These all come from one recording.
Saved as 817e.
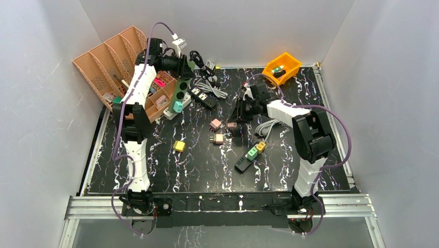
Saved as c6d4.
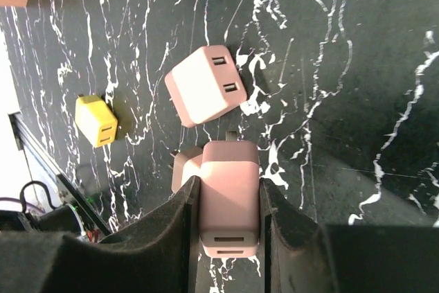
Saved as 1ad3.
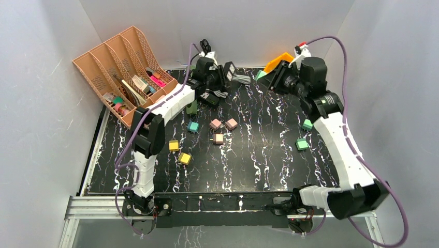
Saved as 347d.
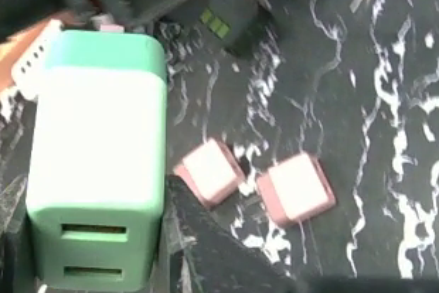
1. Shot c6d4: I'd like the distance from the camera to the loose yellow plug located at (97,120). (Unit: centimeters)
32.1 cm, roughly.
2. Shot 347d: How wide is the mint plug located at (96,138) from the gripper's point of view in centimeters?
Roughly 2.7 cm.
